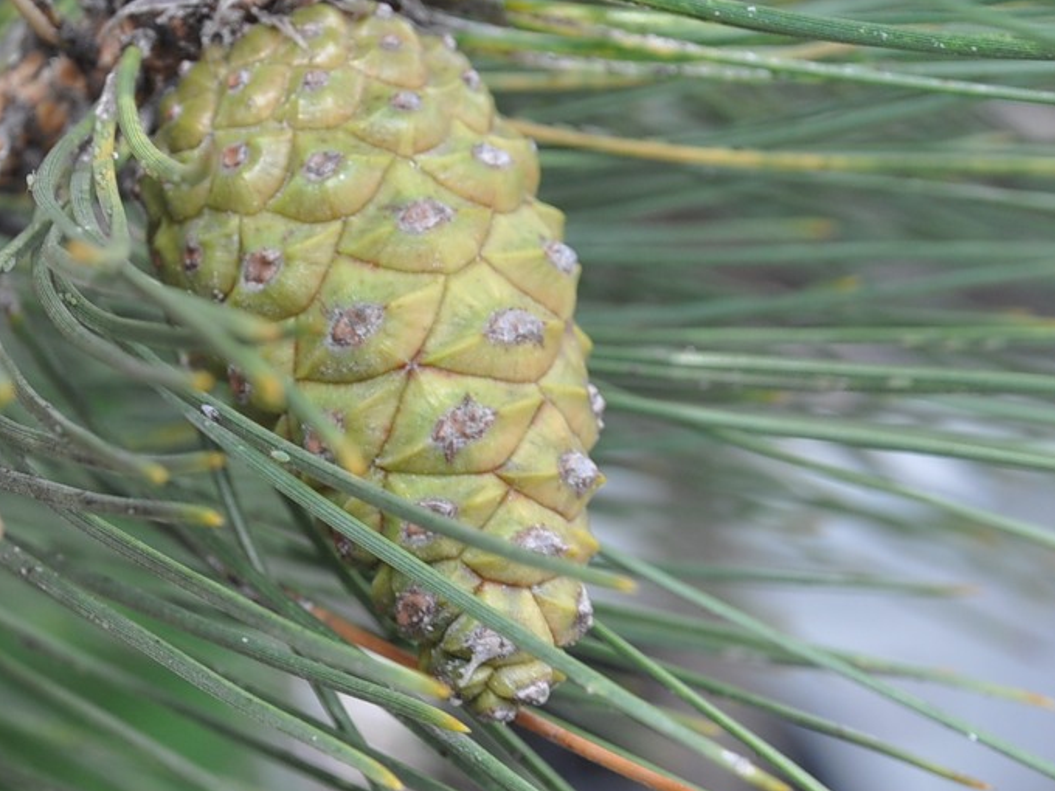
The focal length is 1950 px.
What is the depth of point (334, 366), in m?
0.168
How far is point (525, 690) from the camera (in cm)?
16.7
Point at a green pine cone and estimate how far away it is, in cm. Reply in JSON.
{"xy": [402, 310], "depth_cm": 16.8}
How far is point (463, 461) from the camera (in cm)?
16.7
